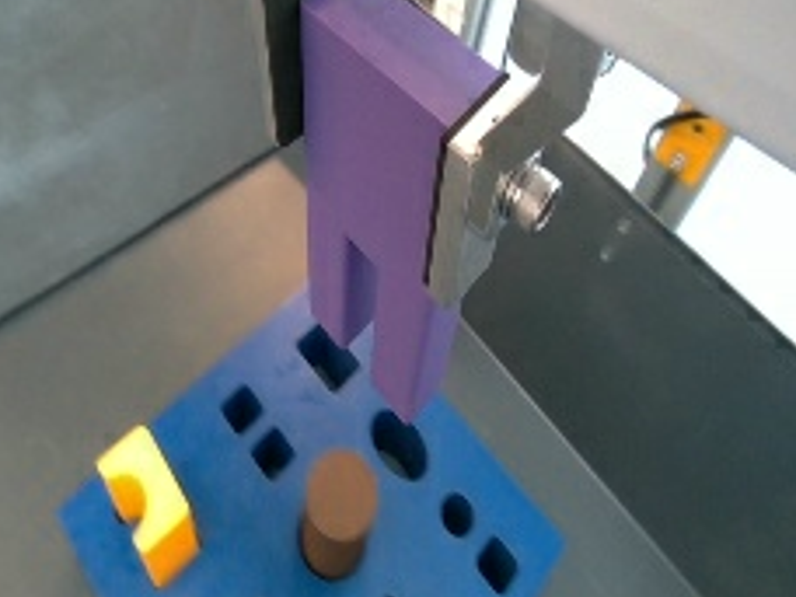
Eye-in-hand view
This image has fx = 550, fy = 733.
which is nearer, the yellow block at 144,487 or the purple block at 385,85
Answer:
the purple block
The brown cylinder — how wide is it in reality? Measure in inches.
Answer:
approx. 1.5 inches
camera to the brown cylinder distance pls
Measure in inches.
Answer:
approx. 11.9 inches
